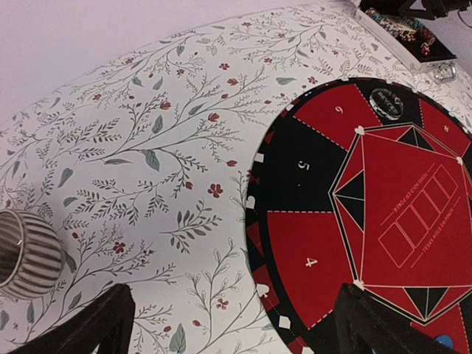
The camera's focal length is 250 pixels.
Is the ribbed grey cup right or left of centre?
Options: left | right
left

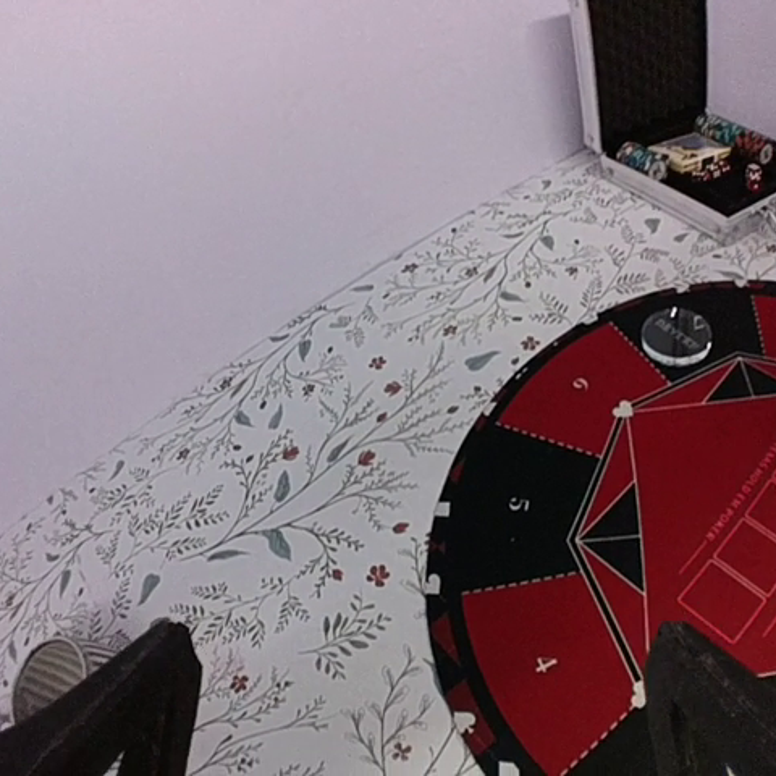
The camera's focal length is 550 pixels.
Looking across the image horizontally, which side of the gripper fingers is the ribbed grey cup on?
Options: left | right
left

